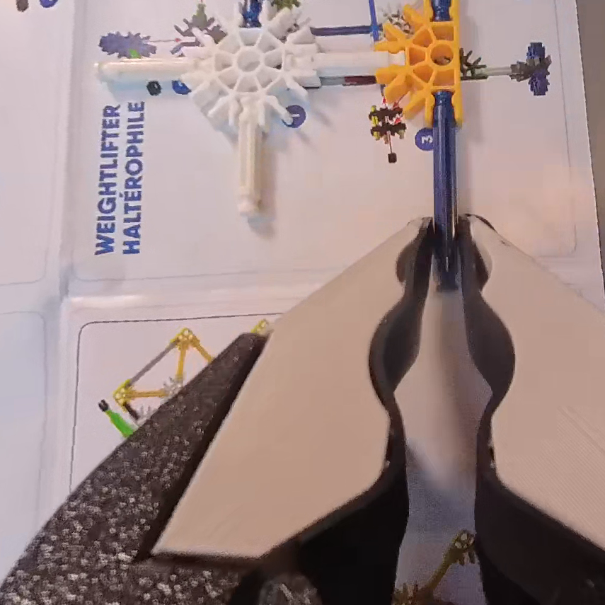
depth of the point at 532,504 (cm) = 6
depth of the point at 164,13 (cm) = 18
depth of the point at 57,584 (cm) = 7
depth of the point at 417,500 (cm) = 14
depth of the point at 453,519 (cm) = 14
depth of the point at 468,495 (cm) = 14
